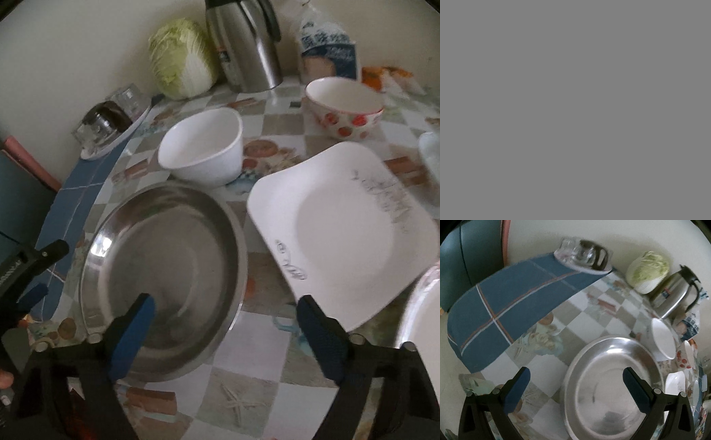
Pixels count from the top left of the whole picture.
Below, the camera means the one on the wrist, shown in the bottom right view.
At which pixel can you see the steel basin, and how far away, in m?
(613, 385), 0.183 m

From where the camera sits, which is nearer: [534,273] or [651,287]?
[534,273]

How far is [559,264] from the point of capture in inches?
14.50

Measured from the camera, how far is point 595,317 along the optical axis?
0.261m

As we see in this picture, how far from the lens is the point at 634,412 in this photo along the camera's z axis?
0.515 ft

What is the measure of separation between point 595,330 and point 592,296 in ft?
0.368

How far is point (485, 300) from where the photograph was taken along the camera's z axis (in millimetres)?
209

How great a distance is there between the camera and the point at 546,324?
0.217 meters

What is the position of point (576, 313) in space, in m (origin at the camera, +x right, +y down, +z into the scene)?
(0.002, -0.038, 0.251)

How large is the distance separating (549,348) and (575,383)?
7.7 cm

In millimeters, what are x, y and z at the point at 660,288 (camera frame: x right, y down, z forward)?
(371, -191, 348)

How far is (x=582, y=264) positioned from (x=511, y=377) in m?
0.424

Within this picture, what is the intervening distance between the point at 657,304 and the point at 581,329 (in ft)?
1.273

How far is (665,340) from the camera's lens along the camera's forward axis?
23.9 centimetres

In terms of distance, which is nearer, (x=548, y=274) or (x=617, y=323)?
(x=617, y=323)

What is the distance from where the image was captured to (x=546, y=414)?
0.429ft

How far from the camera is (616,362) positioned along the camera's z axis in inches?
8.27

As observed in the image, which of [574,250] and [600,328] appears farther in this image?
[574,250]
